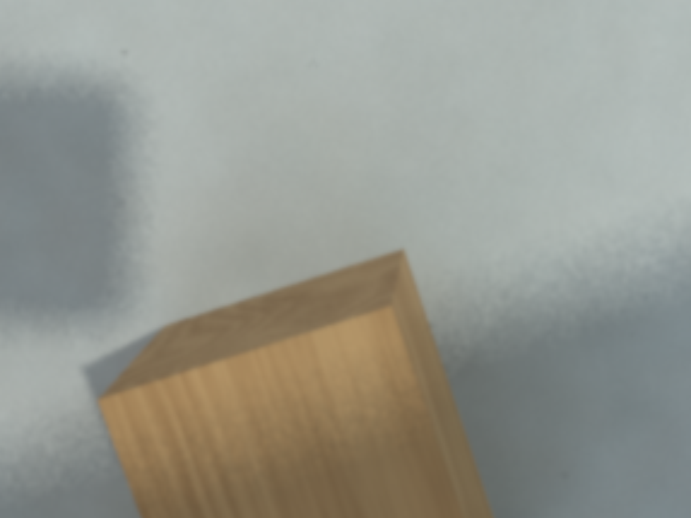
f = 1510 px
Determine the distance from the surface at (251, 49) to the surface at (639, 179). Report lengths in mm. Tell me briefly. About 69 mm apart.
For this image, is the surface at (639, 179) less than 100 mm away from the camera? No.
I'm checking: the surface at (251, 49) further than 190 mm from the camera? Yes.
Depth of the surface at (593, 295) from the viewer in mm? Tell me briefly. Close to 259 mm.
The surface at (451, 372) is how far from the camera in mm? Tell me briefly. 263 mm or so.
